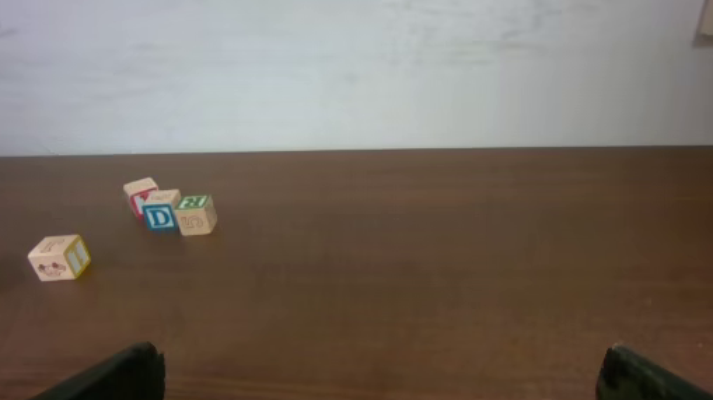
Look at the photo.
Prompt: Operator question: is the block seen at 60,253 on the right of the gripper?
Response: Nope.

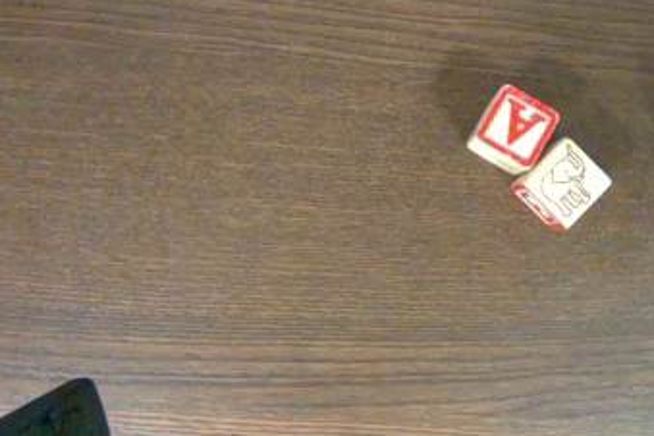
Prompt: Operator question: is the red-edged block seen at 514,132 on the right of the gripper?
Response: Yep.

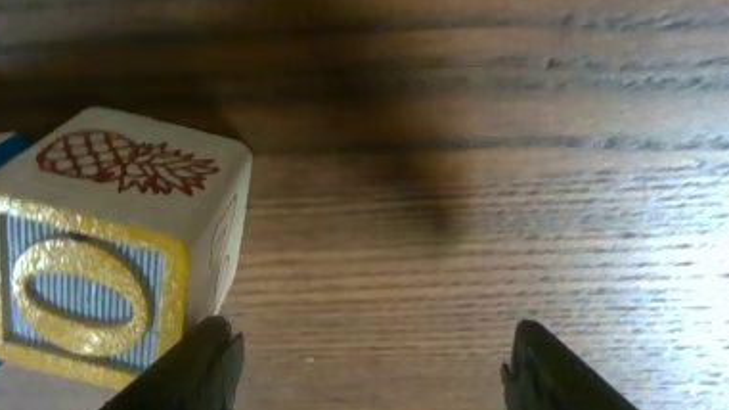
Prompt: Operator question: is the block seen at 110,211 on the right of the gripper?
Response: Nope.

